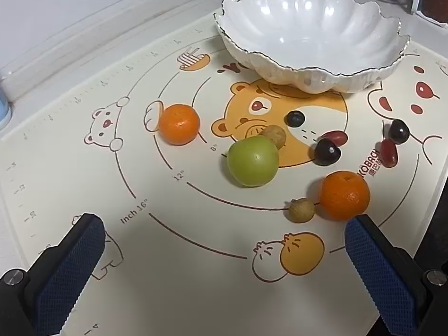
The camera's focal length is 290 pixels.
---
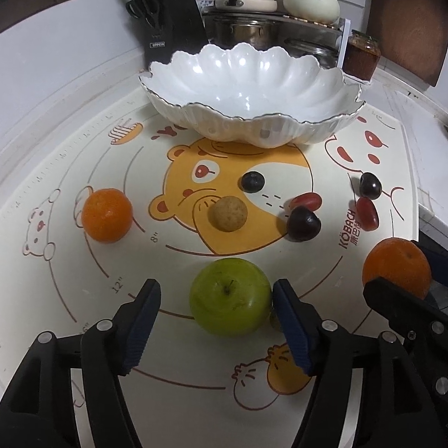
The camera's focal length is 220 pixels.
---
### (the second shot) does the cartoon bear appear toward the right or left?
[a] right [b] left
b

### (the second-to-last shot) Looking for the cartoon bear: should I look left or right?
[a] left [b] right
a

